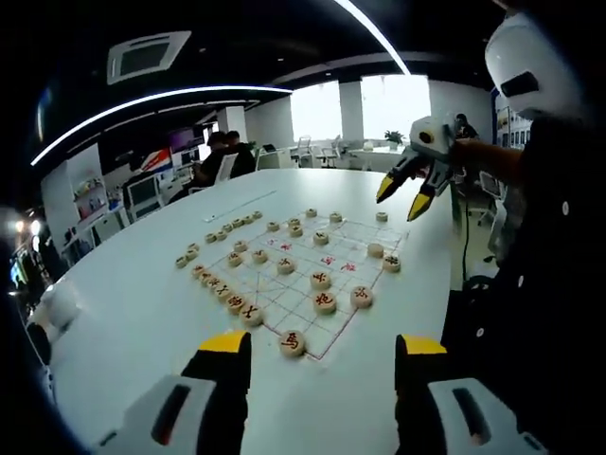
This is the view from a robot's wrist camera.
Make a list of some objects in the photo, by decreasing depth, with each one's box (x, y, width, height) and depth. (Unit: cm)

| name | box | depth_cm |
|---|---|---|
| office chair | [291, 136, 21, 31] | 436.3 |
| office chair | [318, 135, 24, 34] | 424.2 |
| green potted plant | [384, 131, 19, 20] | 263.2 |
| computer monitor | [169, 128, 25, 24] | 221.4 |
| white chessboard sheet | [209, 213, 194, 147] | 32.6 |

